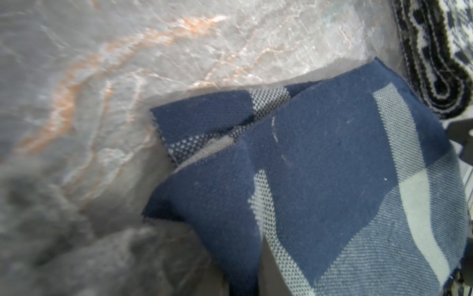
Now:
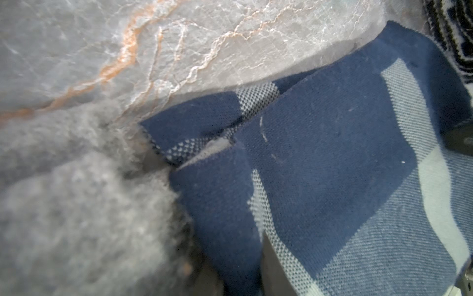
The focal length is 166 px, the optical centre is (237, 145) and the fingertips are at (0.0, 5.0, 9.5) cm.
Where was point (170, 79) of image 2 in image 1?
[120, 146]
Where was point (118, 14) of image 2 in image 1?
[47, 69]
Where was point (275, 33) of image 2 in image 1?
[253, 79]
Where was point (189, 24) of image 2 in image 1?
[147, 75]
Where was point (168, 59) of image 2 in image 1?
[118, 121]
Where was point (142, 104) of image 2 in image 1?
[79, 184]
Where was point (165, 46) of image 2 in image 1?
[114, 105]
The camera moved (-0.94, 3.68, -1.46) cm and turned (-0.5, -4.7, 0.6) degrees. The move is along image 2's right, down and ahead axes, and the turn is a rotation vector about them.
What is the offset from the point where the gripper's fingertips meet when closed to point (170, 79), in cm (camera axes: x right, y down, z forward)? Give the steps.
Match in image 1: (120, 146)
Lens distortion: small
Without the rotation = (120, 146) rotated by (0.5, 4.7, -0.6) degrees = (139, 146)
Shift in y = 146 − 79 = 67 px
Pixels from centre = 146 − 145 = 1 px
Depth = (focal length × move down − pixels from centre × move ahead) ÷ shift = (166 × 3.68 − 1 × (-1.46)) ÷ 67 = (610.88 − (-1.46)) ÷ 67 = 612.34 ÷ 67 = 9.1 cm
Right of the camera ≈ -3.7 cm
Down from the camera ≈ -3.4 cm
From the fingertips = (right, down, depth) − fingertips = (-3.7, -3.4, 9.1) − (0.0, 5.0, 9.5) = (-3.7, -8.4, -0.4) cm
Would closing now pinch that exact spot? no
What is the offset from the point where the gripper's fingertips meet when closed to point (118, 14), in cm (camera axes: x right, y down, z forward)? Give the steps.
Match in image 1: (47, 69)
Lens distortion: small, but non-square pixels can throw off triangulation
Estimated depth ≈ 9.1 cm
Right of the camera ≈ -6.5 cm
Down from the camera ≈ -6.7 cm
From the fingertips = (right, down, depth) − fingertips = (-6.5, -6.7, 9.1) − (0.0, 5.0, 9.5) = (-6.5, -11.7, -0.4) cm
Would closing now pinch that exact spot? no
